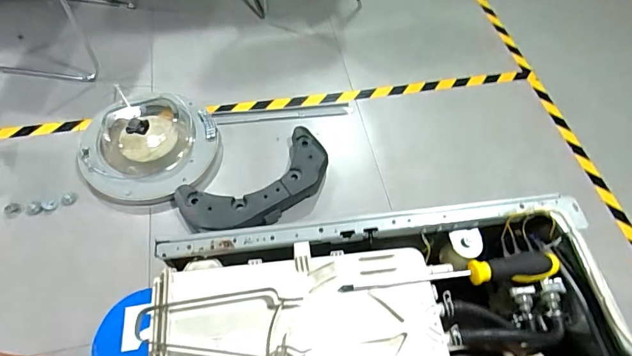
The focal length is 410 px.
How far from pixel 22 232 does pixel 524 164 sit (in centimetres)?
150.0

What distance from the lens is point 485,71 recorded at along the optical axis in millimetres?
1382

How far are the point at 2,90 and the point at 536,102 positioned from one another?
1.696 meters

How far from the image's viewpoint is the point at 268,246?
0.453m

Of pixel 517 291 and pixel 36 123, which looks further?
pixel 36 123

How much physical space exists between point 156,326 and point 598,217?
1.226 m

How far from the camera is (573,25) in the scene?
51.60 inches

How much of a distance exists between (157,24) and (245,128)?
46.5 cm

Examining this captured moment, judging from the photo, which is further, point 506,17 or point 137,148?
point 506,17

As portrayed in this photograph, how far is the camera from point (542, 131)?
1.312 meters

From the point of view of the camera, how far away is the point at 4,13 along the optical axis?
132.0cm

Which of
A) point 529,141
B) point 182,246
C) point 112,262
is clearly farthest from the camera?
point 529,141

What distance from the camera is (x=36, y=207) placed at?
3.824ft

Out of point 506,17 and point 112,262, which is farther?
point 506,17

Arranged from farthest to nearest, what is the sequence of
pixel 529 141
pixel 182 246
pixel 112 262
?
pixel 529 141
pixel 112 262
pixel 182 246

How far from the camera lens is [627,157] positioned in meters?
1.266

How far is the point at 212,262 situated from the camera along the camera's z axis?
1.478 ft

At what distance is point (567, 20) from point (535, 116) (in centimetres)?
32.0

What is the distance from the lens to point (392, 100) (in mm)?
1412

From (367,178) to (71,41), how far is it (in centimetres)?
105.3

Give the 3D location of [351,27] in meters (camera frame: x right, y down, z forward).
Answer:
(0.124, -0.525, 1.430)

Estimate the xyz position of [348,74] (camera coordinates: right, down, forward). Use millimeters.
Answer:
(110, -352, 1398)

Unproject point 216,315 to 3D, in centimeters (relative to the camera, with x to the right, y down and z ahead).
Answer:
(-10.2, 14.1, 42.1)
